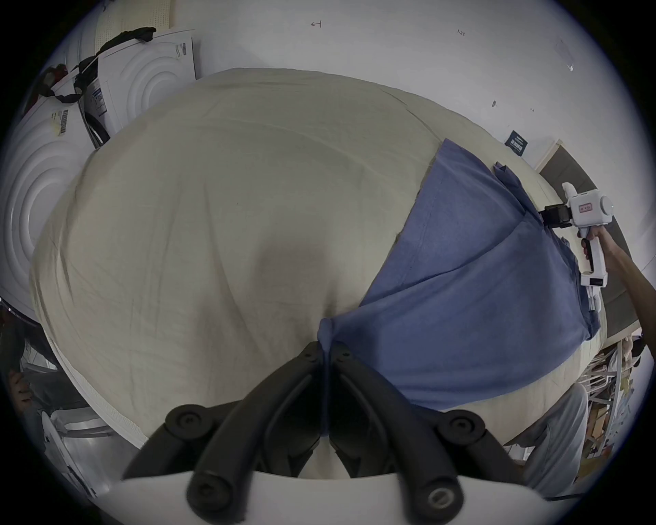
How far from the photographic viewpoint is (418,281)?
15.1cm

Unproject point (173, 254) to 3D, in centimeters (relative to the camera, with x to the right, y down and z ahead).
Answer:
(-12.0, -0.7, 11.9)

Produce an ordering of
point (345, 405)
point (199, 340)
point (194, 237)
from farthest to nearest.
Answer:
point (194, 237)
point (199, 340)
point (345, 405)

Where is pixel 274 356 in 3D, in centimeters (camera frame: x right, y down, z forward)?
(-3.1, 5.4, 10.1)

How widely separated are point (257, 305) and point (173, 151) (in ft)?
0.820

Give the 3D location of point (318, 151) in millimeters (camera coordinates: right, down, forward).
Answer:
(-11, -125, 195)

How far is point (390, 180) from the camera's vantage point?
18.8 cm

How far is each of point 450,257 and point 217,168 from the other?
254 mm

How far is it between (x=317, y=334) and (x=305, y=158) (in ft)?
0.565

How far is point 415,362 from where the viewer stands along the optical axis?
5.13 inches

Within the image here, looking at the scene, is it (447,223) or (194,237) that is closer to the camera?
(194,237)

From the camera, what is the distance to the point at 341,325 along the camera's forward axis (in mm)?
119

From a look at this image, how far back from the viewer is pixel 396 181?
7.42 inches

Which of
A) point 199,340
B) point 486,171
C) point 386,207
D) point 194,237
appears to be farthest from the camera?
point 486,171

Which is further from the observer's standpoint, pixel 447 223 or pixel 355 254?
pixel 447 223

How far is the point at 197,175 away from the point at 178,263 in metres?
0.103

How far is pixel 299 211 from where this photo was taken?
0.150 m

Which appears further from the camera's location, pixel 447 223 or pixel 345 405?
pixel 447 223

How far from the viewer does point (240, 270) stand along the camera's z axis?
122mm

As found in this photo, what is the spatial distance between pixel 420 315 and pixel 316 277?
3.53 inches

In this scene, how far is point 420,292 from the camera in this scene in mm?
146

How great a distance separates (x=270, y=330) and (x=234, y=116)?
32.3 cm

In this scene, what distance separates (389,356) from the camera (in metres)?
0.127
